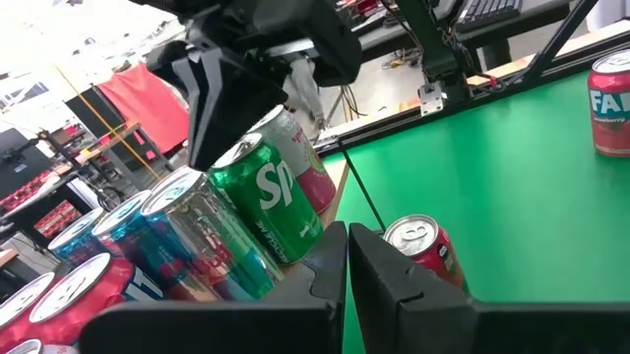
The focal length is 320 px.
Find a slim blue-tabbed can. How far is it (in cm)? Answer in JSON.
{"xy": [193, 220], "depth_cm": 23.1}
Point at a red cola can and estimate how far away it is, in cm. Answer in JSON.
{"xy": [105, 281], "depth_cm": 19.9}
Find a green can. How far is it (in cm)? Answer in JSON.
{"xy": [250, 175], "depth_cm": 26.2}
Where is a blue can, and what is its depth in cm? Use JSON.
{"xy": [75, 246], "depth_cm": 26.5}
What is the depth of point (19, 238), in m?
2.63
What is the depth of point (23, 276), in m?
2.12
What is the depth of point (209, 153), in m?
0.21
